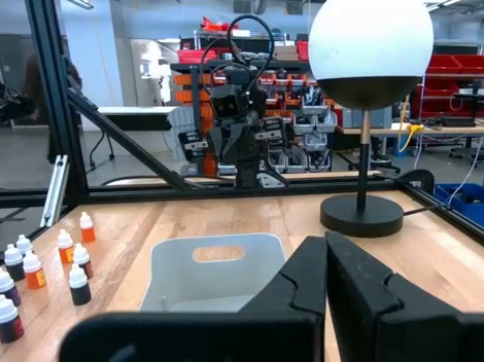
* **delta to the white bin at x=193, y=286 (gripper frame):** left: 0.126m, then down: 0.189m, then forward: 0.225m
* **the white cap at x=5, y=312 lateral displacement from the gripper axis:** left: 0.291m
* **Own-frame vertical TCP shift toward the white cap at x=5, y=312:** down
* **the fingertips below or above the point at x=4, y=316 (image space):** above
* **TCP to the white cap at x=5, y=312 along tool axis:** 0.163m
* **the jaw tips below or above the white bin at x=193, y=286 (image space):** above
